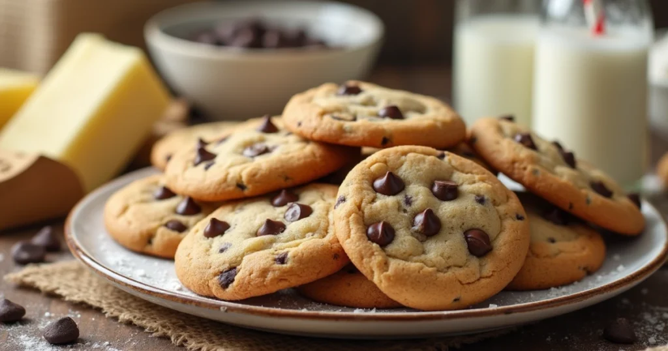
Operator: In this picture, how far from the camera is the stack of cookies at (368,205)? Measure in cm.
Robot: 41.8
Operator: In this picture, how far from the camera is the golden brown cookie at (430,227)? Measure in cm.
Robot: 41.4
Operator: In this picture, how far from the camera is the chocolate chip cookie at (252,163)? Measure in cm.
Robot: 45.2
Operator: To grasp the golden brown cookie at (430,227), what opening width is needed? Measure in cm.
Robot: 7.2
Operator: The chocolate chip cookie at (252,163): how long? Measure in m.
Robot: 0.079
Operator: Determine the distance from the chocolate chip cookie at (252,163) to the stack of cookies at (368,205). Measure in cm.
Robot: 6.0
